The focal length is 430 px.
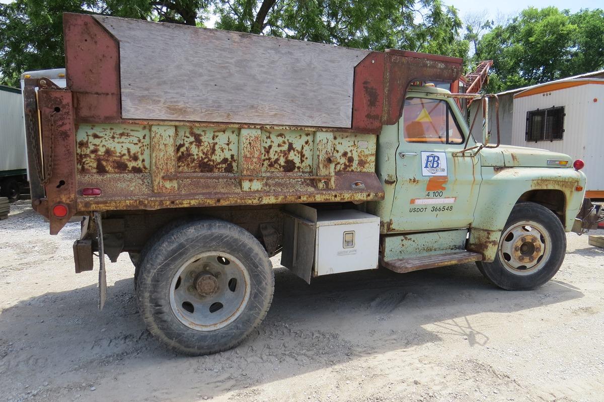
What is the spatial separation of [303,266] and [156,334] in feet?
4.84

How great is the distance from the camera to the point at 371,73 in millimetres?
4055

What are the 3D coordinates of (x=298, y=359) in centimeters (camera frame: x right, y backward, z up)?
(-3, -351, -131)

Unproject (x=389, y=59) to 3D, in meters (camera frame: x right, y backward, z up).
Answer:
(0.86, -4.17, 1.39)

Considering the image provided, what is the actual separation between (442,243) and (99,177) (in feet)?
11.8

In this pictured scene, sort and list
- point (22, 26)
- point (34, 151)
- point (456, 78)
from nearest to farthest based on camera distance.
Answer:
1. point (34, 151)
2. point (456, 78)
3. point (22, 26)

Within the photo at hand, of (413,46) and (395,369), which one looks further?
(413,46)

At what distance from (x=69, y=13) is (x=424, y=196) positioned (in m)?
3.57

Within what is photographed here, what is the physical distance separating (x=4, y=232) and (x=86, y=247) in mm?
6244

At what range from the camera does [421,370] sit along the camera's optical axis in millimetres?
3354

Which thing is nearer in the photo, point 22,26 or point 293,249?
point 293,249

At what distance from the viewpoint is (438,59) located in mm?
4461

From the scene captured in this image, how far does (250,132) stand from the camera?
11.8 ft

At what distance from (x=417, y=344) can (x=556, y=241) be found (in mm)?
2653

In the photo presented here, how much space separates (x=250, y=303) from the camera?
371 cm

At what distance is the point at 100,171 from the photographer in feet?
10.6

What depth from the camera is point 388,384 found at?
10.3ft

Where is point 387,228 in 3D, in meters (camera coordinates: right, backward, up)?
(0.90, -4.46, -0.29)

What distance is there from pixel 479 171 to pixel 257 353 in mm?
3131

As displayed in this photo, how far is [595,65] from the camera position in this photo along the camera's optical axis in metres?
24.0

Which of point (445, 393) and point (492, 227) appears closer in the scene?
point (445, 393)

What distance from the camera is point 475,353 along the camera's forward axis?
11.8 ft

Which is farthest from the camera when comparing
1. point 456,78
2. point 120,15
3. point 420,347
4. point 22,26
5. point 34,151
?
point 22,26
